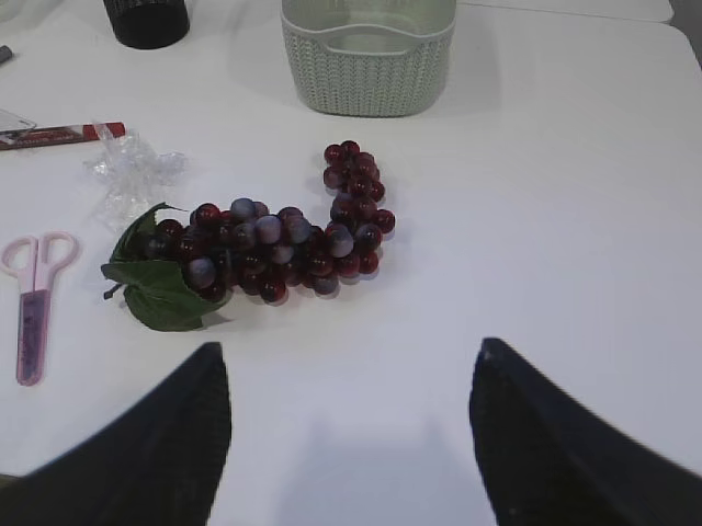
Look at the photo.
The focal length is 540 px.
The actual distance between the spot at pixel x=463, y=297 and the spot at pixel x=321, y=368 is close to 11.6 centimeters.
The range from the camera to the spot at pixel x=625, y=36 is 60.3 centimeters.
The image puts the spot at pixel x=352, y=29 at a depth of 42.3 centimeters.
Measured from the camera, the farther of the spot at pixel x=543, y=387 and the spot at pixel x=47, y=220 is the spot at pixel x=47, y=220.
Relative to the camera, the spot at pixel x=44, y=439 sits at a depth of 32.4 centimeters.
From the lens, the spot at pixel x=321, y=368 is about 35.6 centimeters away.
The camera depth at the spot at pixel x=463, y=297 is 39.2 centimeters.
